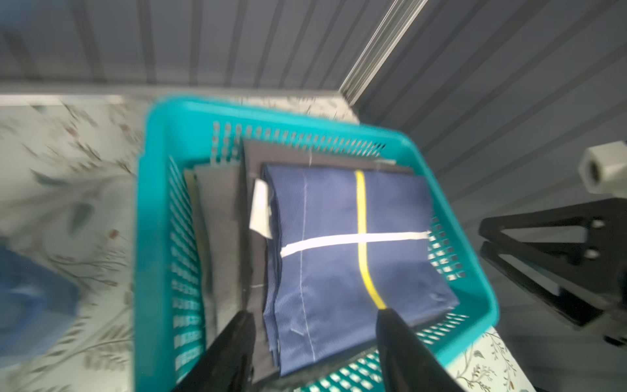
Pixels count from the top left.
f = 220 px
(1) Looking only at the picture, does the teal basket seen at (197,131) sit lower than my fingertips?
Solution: No.
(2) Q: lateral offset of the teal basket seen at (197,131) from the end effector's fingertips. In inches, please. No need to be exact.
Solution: 4 in left.
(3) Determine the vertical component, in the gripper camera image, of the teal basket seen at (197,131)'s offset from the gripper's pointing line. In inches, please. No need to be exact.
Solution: 2 in up.
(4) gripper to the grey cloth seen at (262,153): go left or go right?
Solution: Left.
